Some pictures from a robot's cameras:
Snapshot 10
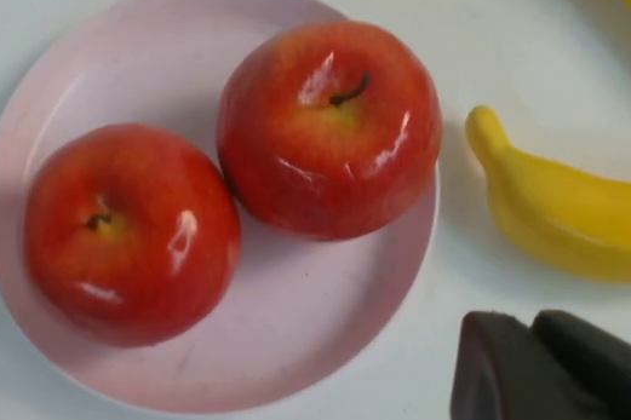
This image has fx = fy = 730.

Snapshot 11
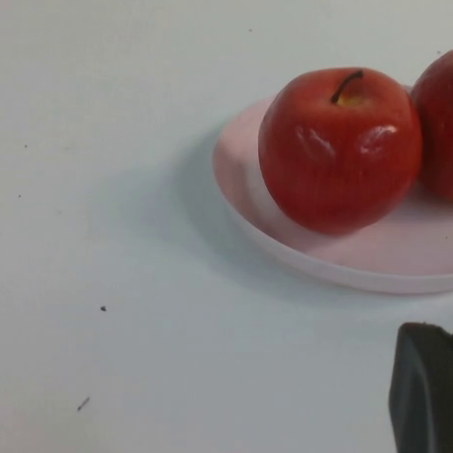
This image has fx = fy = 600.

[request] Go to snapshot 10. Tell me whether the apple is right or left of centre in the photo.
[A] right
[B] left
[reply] [B]
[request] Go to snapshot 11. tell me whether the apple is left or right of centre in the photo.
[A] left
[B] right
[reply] [B]
